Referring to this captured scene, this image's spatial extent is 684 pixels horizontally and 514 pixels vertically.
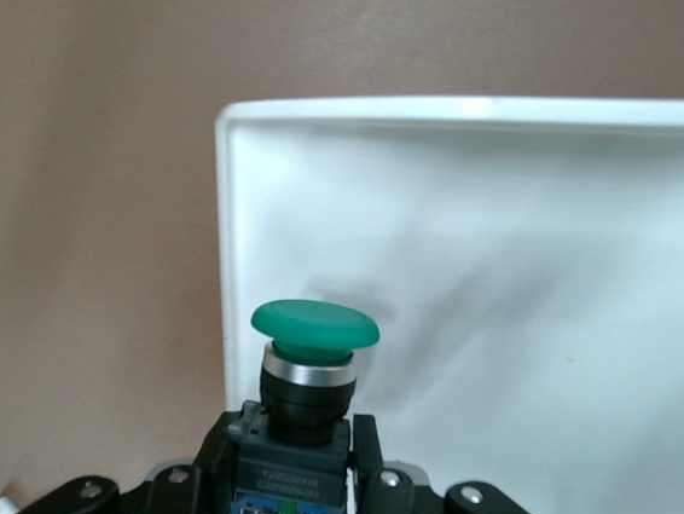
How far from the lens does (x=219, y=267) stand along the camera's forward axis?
26.7 cm

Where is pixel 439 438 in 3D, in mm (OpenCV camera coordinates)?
(50, 93, 238)

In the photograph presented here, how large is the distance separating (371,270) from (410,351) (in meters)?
0.045

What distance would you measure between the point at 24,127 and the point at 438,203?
234 millimetres

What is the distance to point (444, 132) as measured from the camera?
0.711ft

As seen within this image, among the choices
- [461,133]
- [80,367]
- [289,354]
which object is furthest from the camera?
[80,367]

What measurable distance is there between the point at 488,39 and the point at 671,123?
3.60 inches

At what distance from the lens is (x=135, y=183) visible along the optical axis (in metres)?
0.261

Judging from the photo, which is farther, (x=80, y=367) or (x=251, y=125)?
(x=80, y=367)

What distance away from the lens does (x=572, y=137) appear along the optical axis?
22.3 centimetres

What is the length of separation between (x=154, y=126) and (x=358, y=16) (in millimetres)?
121

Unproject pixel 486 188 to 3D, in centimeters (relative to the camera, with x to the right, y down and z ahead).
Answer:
(7.6, -3.6, 25.0)

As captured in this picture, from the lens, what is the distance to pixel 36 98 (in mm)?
256

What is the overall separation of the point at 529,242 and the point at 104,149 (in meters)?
0.245

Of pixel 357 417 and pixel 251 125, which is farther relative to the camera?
pixel 251 125

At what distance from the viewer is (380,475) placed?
0.376ft

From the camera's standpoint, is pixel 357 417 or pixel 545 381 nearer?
pixel 357 417

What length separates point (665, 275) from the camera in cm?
20.4

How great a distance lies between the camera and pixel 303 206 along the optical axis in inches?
9.21

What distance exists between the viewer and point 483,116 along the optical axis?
222 millimetres

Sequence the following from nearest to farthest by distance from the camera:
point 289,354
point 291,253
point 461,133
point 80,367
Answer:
point 289,354
point 461,133
point 291,253
point 80,367

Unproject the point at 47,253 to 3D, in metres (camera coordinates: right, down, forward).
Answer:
(-0.180, -0.002, 0.279)

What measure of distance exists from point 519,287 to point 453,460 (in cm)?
9.6
